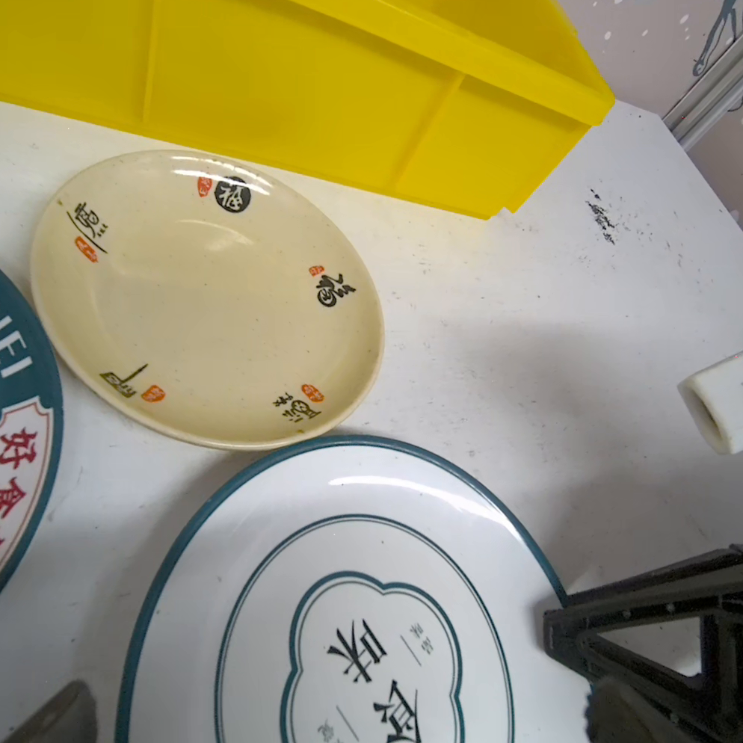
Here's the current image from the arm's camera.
How must the lettered plate @ 205,297 translate in the camera frame (left/right, up/down, forward/back) to arrive where the yellow plastic bin @ 425,92 is? Answer in inches. Positive means left and down and forward.
=> [-4.2, -4.4, 1.5]
At a 11 inches opening, is the lettered plate @ 205,297 narrow enough for the gripper fingers? (Y/N)
=> Y
